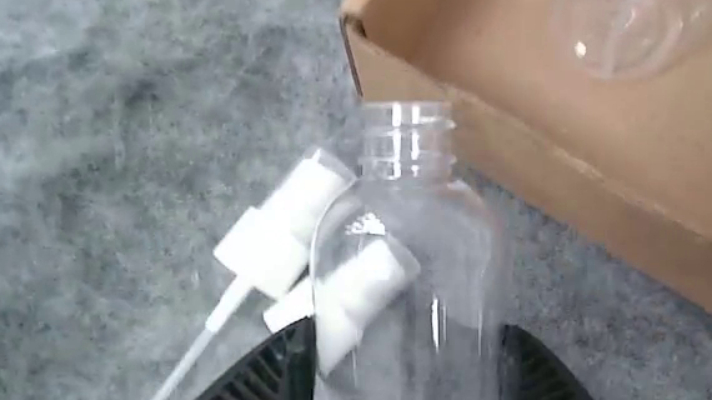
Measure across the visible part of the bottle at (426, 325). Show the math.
Physical span ≈ 4.3 cm
Edges: (316, 329), (499, 324)
Apparent span = √((499 − 316)² + (329 − 324)²) = 183 px
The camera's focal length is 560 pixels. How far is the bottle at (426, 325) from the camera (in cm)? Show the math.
Depth = focal length × physical span ÷ apparent span = 560 × 4.3 ÷ 183 = 13.2 cm
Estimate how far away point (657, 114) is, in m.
0.174
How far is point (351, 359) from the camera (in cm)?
12.9
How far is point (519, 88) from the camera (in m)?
0.177
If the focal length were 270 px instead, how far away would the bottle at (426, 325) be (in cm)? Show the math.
Depth = focal length × physical span ÷ apparent span = 270 × 4.3 ÷ 183 = 6.3 cm
